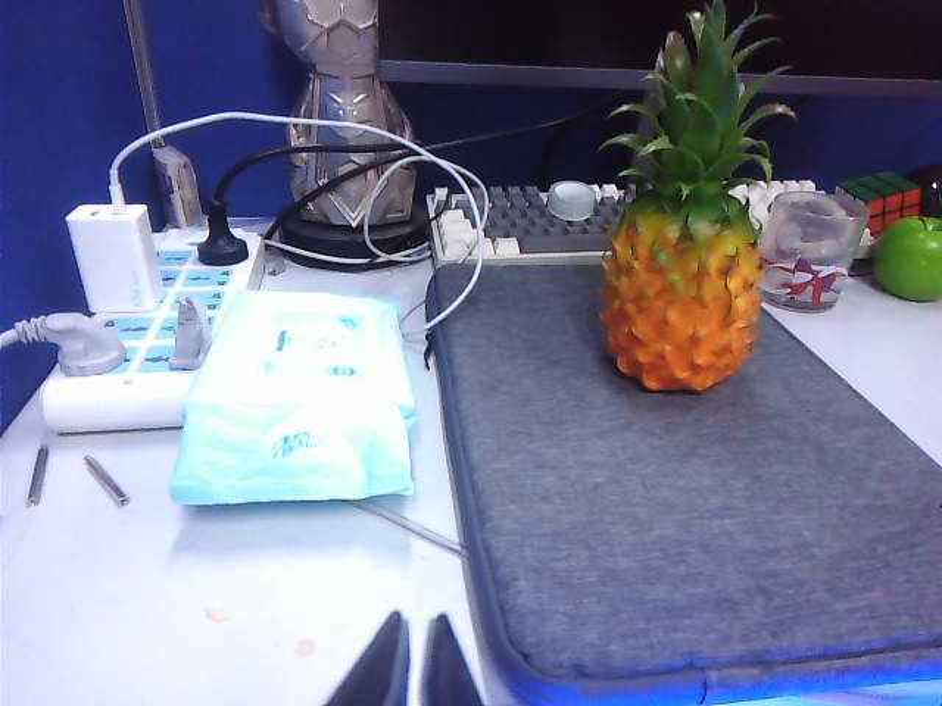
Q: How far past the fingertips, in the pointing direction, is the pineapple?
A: I'd say 30.0cm.
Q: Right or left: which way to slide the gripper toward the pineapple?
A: Hmm, right.
